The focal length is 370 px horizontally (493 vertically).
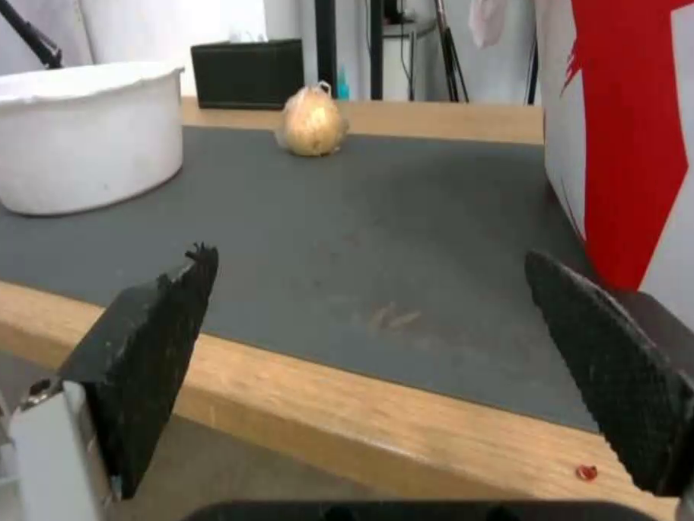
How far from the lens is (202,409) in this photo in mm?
216

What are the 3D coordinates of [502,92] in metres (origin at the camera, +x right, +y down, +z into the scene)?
(1.113, -0.902, 2.652)

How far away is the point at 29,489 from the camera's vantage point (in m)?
0.059

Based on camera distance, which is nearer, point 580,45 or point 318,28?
point 580,45

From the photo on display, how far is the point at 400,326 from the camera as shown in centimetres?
23.5

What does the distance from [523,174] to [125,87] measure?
426 mm

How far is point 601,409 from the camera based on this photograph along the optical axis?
3.46 inches

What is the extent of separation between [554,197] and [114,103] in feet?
1.442

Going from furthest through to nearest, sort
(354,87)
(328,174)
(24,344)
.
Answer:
(354,87), (328,174), (24,344)

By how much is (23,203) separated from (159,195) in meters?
0.126

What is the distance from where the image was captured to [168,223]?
1.157ft

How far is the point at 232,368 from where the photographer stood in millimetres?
218

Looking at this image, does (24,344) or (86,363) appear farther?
(24,344)

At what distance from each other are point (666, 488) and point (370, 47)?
1534mm

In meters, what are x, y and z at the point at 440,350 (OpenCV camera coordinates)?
(0.055, 0.039, 0.217)

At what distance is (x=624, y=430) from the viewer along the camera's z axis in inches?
3.19

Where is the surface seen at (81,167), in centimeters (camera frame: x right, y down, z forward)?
(-26.2, -6.9, 35.9)

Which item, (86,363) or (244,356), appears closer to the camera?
(86,363)

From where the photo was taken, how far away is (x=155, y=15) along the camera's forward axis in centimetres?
86.4

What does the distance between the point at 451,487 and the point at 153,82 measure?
1.312ft

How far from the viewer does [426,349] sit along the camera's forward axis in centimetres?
21.9

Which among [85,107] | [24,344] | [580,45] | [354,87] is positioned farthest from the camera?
[354,87]

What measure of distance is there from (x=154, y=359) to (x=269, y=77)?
0.743 metres
